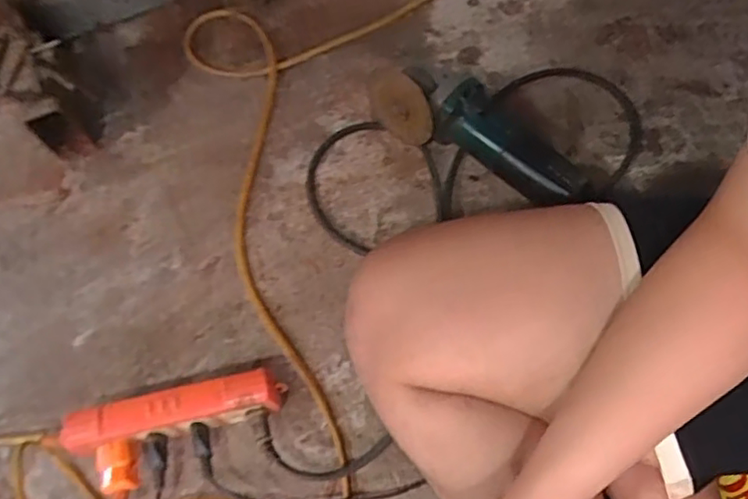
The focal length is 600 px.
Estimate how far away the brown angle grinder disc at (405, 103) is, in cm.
68.5
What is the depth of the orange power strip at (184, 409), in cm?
59.0
